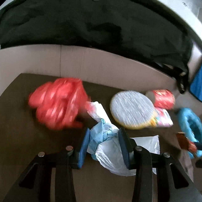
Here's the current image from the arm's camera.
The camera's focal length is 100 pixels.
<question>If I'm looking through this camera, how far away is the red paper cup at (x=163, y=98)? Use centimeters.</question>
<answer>23.6 centimeters, roughly.</answer>
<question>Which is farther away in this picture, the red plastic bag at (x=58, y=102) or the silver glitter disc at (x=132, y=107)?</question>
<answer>The more distant is the silver glitter disc.</answer>
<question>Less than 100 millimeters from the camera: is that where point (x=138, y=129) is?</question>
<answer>No</answer>
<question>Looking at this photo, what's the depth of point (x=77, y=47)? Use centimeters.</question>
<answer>21.4 centimeters or so.</answer>
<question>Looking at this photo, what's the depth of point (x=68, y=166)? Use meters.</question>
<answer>I'd estimate 0.053 meters.</answer>
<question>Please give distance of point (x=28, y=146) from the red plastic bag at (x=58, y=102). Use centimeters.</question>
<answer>Best guess: 10.0 centimeters.</answer>
